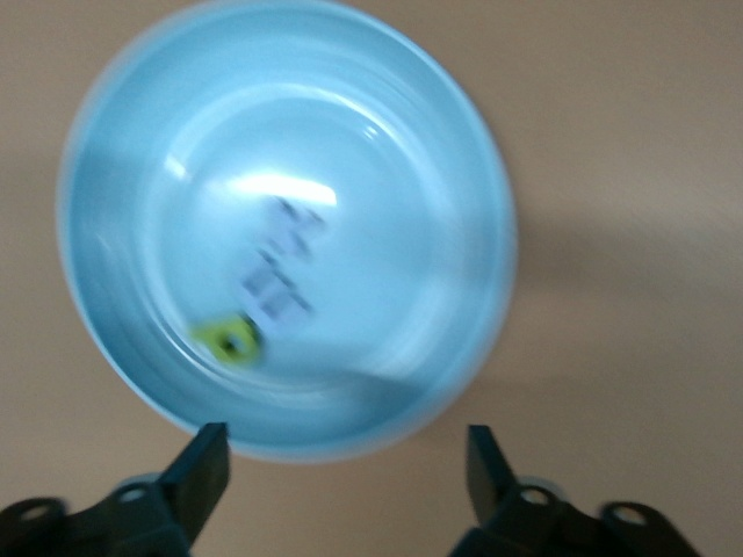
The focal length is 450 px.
Distance from the end of the fingers to the yellow-green letter at pixel 228,339, please. Report lengths in cm. Answer in a sentence.
From the end effector fingertips to the yellow-green letter at pixel 228,339 it is 9 cm.
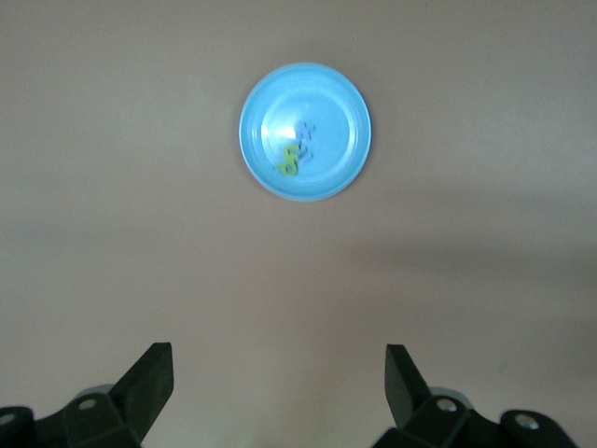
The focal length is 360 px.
Distance from the end of the fingers to the green letter at pixel 290,161, please. Report lengths in cm. Answer in a sentence.
From the end effector fingertips to the green letter at pixel 290,161 it is 44 cm.
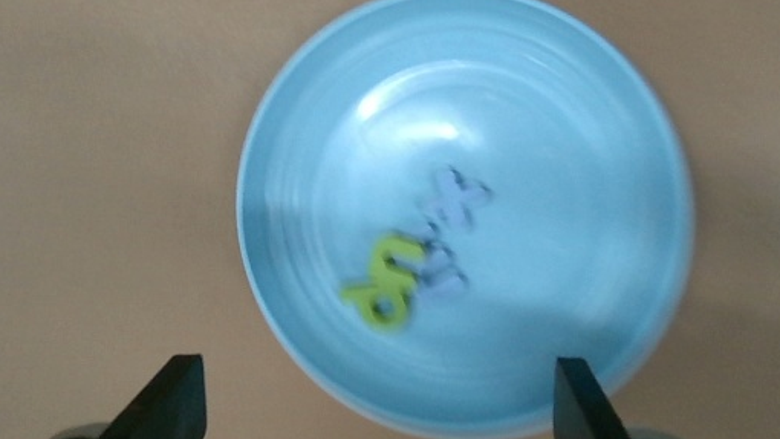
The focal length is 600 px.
Distance from the end of the fingers to the yellow-green letter at pixel 386,283, please. Report lengths in cm. Answer in a sentence.
From the end effector fingertips to the yellow-green letter at pixel 386,283 it is 12 cm.
